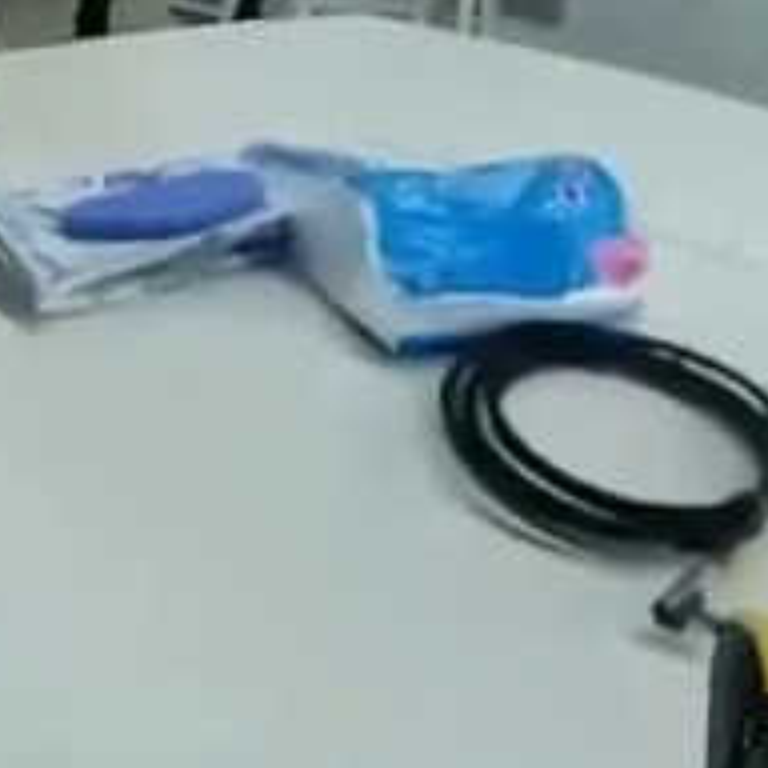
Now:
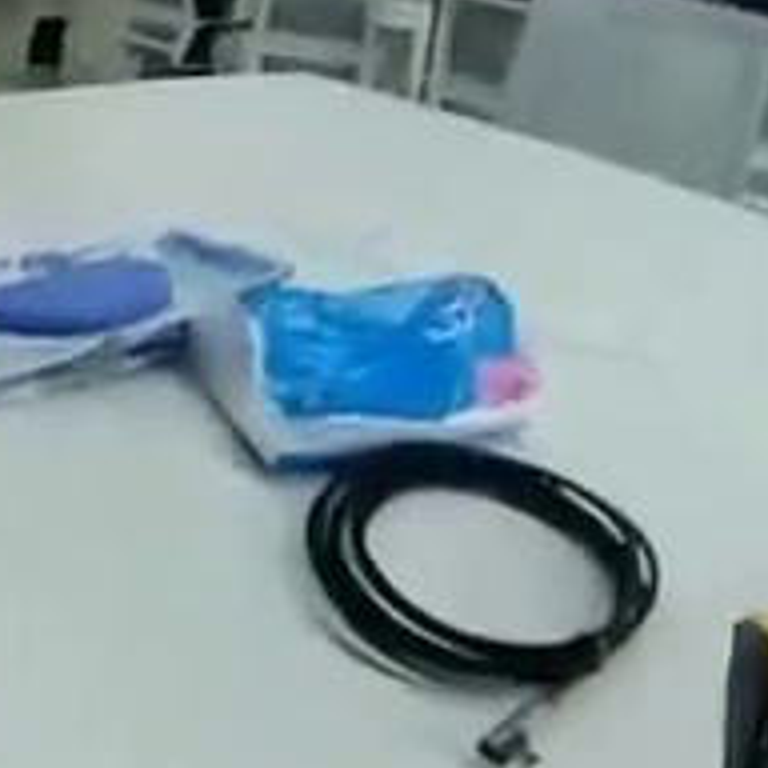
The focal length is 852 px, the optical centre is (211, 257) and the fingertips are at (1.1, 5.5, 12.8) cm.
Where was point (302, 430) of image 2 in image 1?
[422, 309]
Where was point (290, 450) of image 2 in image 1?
[410, 331]
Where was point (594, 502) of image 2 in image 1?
[727, 374]
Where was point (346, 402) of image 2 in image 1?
[462, 280]
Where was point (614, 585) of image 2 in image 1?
[758, 457]
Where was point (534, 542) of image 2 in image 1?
[671, 414]
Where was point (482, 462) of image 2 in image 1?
[606, 339]
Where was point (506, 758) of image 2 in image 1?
[681, 621]
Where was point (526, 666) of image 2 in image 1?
[683, 531]
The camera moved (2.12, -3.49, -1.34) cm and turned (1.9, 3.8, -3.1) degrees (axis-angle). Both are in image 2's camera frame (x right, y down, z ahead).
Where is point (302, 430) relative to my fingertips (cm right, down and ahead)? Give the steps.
Match in image 1: (422, 309)
Lens distortion: small
With the camera's turn undone = (422, 309) rotated by (-1.9, -3.8, 3.1) degrees = (360, 346)
Shift in y = 346 - 430 = -84 px
Pixels from centre = 346 - 257 = 89 px
Depth = (focal length · move down - pixels from centre · move ahead) / shift = (852 · (-3.49) - 89 · (-1.34)) / (-84) = (-2973.48 - (-119.26)) / (-84) = -2854.22 / (-84) = 34.0 cm
Right of the camera = (x - centre x) · depth / focal length = (302 - 211) · 34.0 / 852 = 3.6 cm
Down from the camera = (y - centre y) · depth / focal length = (430 - 257) · 34.0 / 852 = 6.9 cm
From the fingertips = (right, down, depth) - fingertips = (3.6, 6.9, 34.0) - (1.1, 5.5, 12.8) = (2.5, 1.4, 21.2) cm
If I closed now, would that point be between the fingertips? no
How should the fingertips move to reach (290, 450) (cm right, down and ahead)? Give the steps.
Match in image 1: (410, 331)
Lens distortion: small
With the camera's turn undone = (410, 331) rotated by (-1.9, -3.8, 3.1) degrees = (347, 367)
Shift in y = 367 - 450 = -83 px
Pixels from centre = 367 - 257 = 110 px
Depth = (focal length · move down - pixels from centre · move ahead) / shift = (852 · (-3.49) - 110 · (-1.34)) / (-83) = (-2973.48 - (-147.4)) / (-83) = -2826.08 / (-83) = 34.0 cm
Right of the camera ≈ 3.2 cm
Down from the camera ≈ 7.9 cm
From the fingertips = (right, down, depth) - fingertips = (3.2, 7.9, 34.0) - (1.1, 5.5, 12.8) = (2.1, 2.4, 21.2) cm
If I closed now, would that point be between the fingertips? no
